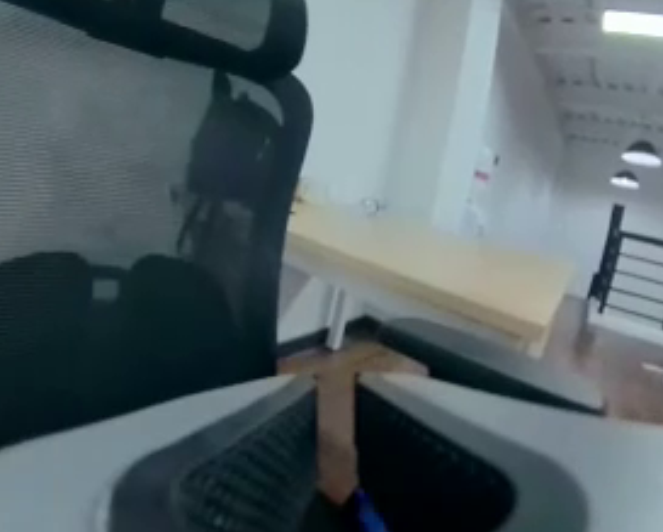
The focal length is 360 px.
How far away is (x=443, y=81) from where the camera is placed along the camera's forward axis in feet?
5.15

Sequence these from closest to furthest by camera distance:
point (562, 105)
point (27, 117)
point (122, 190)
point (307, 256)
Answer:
point (27, 117)
point (122, 190)
point (307, 256)
point (562, 105)

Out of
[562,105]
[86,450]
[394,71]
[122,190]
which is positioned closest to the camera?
[86,450]

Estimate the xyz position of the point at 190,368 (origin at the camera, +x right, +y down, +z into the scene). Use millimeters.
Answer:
(-154, 117, 392)

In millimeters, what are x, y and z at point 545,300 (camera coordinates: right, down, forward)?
(316, 58, 511)

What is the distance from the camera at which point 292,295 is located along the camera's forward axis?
1.51m

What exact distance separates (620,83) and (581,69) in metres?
0.45

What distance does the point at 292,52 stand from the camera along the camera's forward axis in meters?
0.37

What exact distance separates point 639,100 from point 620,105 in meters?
0.29

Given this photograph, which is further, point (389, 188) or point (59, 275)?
point (389, 188)

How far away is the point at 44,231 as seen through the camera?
0.27 meters

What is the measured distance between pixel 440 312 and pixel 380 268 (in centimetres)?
11.0

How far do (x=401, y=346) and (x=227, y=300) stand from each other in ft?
0.66

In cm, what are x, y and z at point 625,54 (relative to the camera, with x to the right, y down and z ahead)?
(261.7, -171.8, 238.1)

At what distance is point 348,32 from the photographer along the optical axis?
1180 mm

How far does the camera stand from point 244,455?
79 mm

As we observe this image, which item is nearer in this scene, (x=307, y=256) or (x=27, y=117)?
(x=27, y=117)

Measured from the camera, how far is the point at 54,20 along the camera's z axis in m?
0.23

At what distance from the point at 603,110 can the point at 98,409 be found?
16.640 ft

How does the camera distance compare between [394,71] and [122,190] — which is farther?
[394,71]

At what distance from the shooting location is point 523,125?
3.05 meters

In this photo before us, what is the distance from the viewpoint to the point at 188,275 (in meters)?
0.38

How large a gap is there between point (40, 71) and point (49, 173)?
0.09 metres
